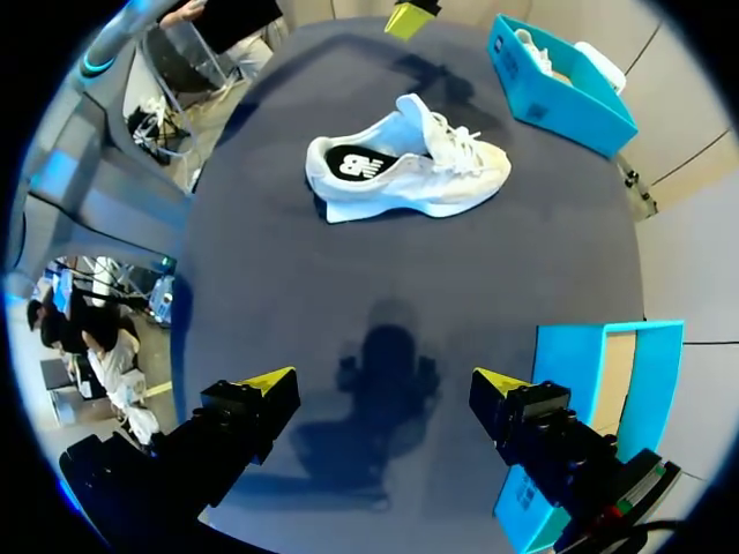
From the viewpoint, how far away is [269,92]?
0.397 meters

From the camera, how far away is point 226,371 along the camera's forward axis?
12.49 inches

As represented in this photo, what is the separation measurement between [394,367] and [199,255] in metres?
0.388

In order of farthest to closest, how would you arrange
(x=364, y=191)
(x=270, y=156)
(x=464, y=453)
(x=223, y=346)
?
(x=270, y=156) > (x=223, y=346) > (x=464, y=453) > (x=364, y=191)

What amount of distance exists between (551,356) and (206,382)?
57.1 centimetres

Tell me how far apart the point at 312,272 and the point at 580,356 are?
0.447 meters

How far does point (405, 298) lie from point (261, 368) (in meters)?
0.240

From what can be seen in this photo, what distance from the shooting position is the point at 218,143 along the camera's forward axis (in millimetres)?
380

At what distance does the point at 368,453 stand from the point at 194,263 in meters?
0.435

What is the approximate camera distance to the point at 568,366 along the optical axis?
292 millimetres

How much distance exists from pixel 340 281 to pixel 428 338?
0.472 feet

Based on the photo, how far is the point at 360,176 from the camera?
281 mm

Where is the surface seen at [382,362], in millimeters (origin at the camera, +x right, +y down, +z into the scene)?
(-4, 106, 315)

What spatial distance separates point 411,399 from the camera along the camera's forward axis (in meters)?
0.306

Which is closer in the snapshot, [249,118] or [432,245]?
[432,245]

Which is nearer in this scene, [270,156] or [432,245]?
[432,245]

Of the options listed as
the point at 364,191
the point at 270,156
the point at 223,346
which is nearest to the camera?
the point at 364,191

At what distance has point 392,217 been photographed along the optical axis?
34.0 centimetres

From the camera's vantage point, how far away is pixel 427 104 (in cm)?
37.1

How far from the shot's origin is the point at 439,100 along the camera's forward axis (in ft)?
1.220

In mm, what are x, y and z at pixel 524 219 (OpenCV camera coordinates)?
(223, -103, 334)

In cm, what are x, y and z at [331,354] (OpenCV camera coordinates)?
(-7.3, 9.7, 31.8)

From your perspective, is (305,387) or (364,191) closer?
(364,191)
